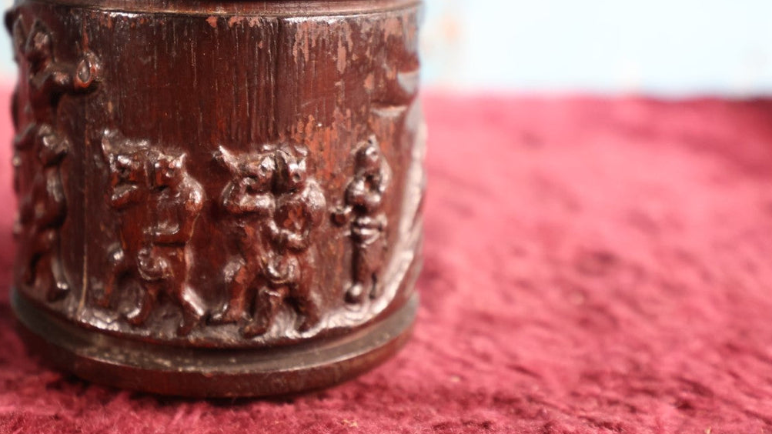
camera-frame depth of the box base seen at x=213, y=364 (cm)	33.8
